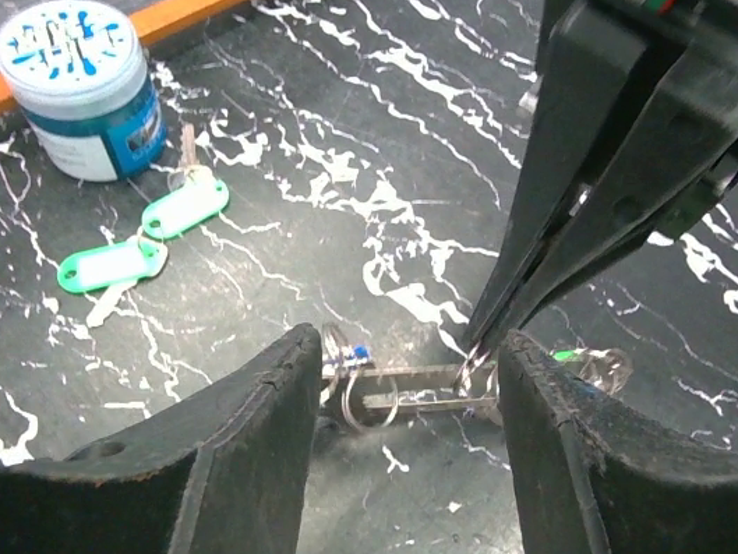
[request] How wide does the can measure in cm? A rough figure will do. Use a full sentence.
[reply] The true width of the can is 6 cm.
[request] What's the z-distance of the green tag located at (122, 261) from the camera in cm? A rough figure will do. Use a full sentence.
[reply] The distance between the lens and the green tag located at (122, 261) is 31 cm.
